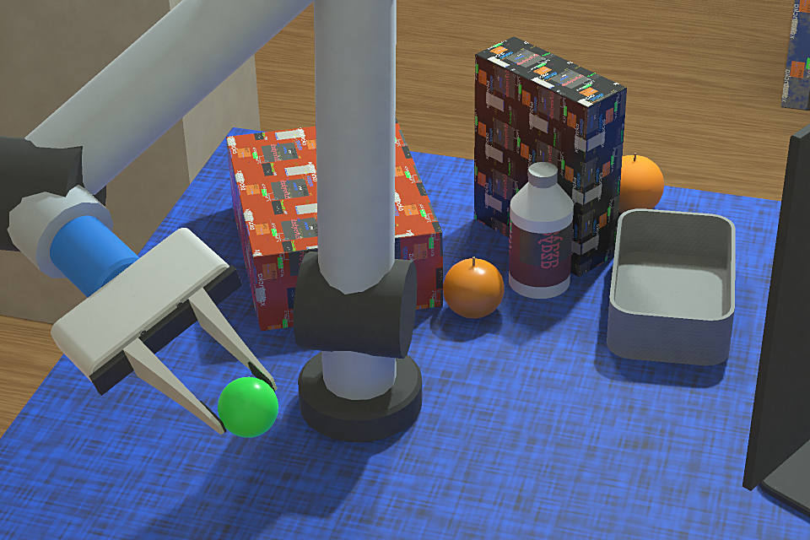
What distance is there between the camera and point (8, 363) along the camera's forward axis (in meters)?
3.151

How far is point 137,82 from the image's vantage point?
1.279 m

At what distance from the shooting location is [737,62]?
4.103 metres

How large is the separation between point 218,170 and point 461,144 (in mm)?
1893

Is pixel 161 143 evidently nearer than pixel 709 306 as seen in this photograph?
No

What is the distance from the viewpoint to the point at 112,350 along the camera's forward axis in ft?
3.841

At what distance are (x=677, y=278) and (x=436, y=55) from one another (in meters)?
2.502

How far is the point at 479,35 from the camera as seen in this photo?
4253 mm

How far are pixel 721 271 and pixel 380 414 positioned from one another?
1.490ft

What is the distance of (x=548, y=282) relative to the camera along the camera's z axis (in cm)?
170.8

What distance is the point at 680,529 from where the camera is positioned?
1.433 meters

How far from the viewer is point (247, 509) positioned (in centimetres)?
146.5

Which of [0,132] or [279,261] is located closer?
[279,261]

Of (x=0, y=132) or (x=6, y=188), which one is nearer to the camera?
(x=6, y=188)

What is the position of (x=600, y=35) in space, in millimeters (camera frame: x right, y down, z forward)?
(515, -619, 4243)

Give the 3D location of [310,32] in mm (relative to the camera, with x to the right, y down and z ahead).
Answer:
(-253, -632, 4287)

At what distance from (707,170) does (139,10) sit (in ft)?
4.879
